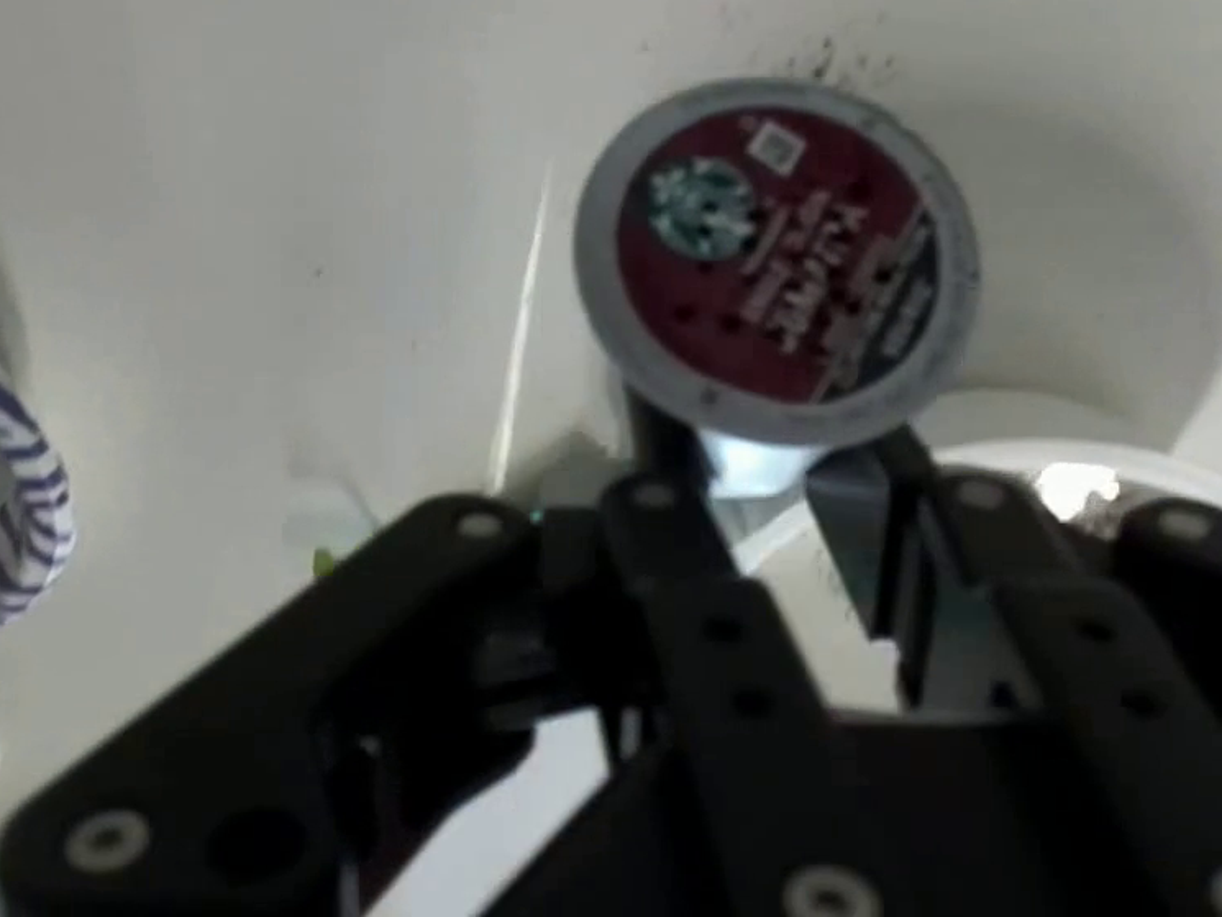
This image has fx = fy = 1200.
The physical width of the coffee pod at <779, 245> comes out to 0.046 meters.
